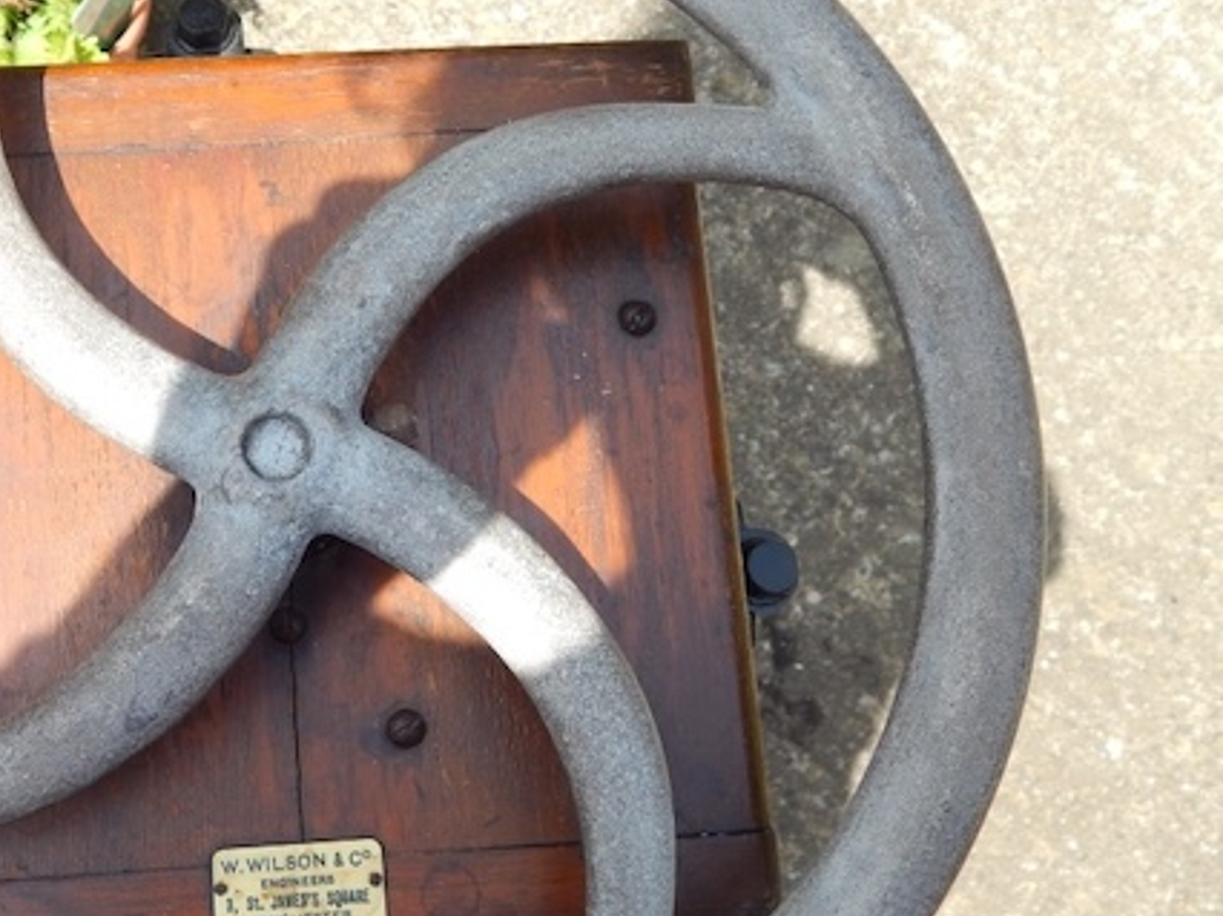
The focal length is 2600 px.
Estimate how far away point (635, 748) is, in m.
0.940
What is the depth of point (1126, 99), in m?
1.517
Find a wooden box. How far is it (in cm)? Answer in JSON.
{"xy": [354, 638], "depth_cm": 102.7}
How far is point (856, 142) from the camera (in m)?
0.990
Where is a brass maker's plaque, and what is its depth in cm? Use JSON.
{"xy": [300, 891], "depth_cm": 101.6}
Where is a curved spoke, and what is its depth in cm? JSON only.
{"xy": [15, 750], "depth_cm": 94.0}
